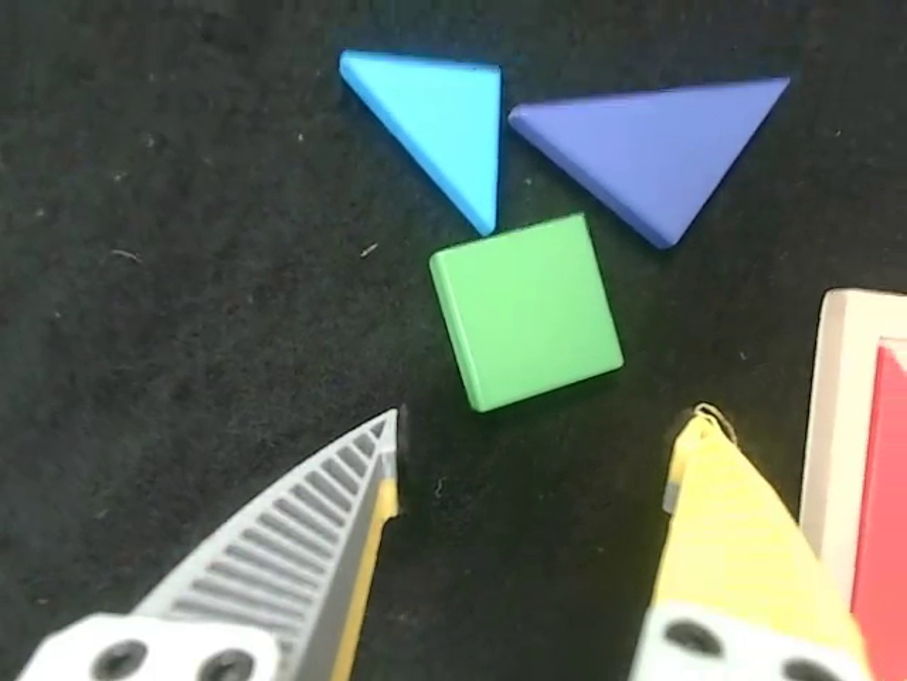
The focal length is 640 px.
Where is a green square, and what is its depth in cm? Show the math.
Position in the image: (520, 294)
Edge pixels: (449, 335), (604, 289)
Span in pixels = sqrt((604 - 449)^2 + (335 - 289)^2) = 162 px
Actual span: about 3.6 cm
Depth = focal length * actual span / span in pixels = 640 * 3.6 / 162 = 14.2 cm
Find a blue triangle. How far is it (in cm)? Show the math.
Position in the image: (440, 107)
Edge pixels: (408, 150), (500, 69)
Span in pixels = sqrt((500 - 408)^2 + (150 - 69)^2) = 123 px
Actual span: about 2.6 cm
Depth = focal length * actual span / span in pixels = 640 * 2.6 / 123 = 13.5 cm
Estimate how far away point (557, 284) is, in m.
0.140
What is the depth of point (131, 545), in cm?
13.5
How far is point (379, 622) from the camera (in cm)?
14.3
